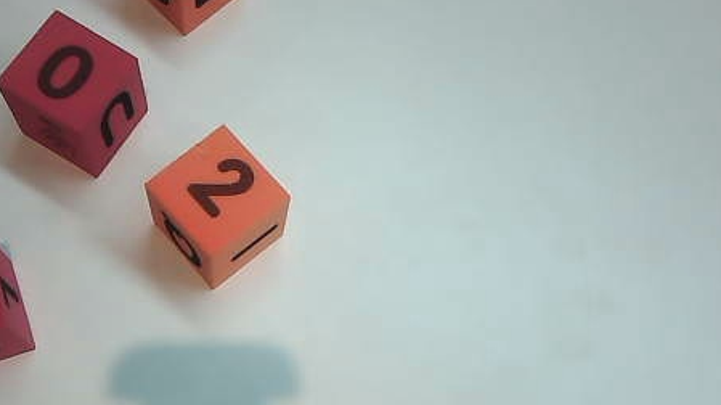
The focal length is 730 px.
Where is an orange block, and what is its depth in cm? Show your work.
Pixel: (219, 206)
Edges: (181, 158), (257, 254)
Size in pixels = sqrt((257 - 181)^2 + (254 - 158)^2) = 122 px
Physical size: about 6.3 cm
Depth = focal length * physical size / size in pixels = 730 * 6.3 / 122 = 37.7 cm
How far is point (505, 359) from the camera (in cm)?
38.7
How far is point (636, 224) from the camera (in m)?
0.413
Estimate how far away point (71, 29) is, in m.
0.371
